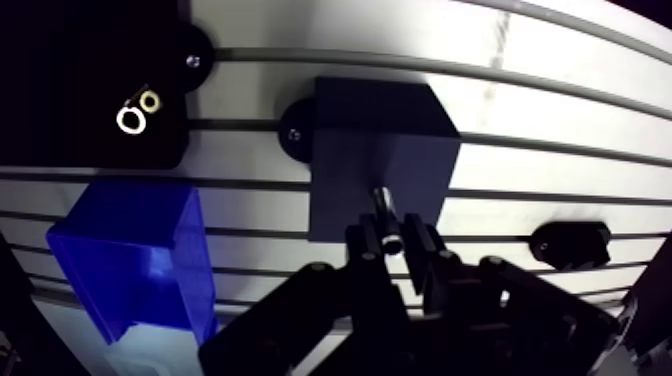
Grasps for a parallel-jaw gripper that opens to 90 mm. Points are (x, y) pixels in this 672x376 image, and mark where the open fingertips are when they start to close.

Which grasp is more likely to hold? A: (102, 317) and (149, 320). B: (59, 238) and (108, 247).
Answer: B

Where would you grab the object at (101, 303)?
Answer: [[162, 258], [222, 268]]

